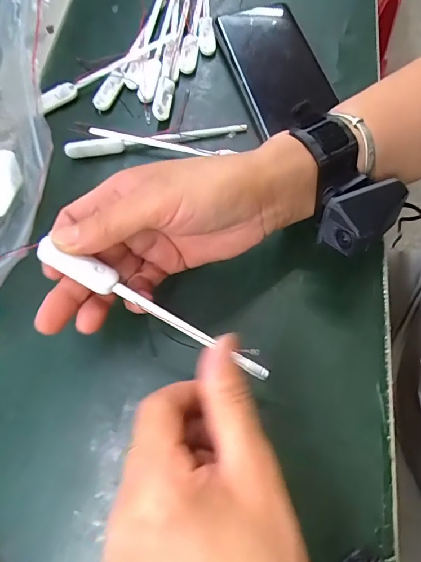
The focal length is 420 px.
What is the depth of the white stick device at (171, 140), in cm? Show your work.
Opposite edges: (67, 142), (238, 133)
Physical size: about 13.7 cm
Size in the image = sqrt((238 - 67)^2 + (142 - 133)^2) = 171 px
Distance from the camera = focal length * physical size / size in the image = 420 * 13.7 / 171 = 33.6 cm
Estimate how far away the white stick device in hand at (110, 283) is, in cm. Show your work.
Opposite edges: (39, 244), (268, 373)
Physical size: about 14.9 cm
Size in the image = sqrt((268 - 39)^2 + (373 - 244)^2) = 263 px
Distance from the camera = focal length * physical size / size in the image = 420 * 14.9 / 263 = 23.8 cm
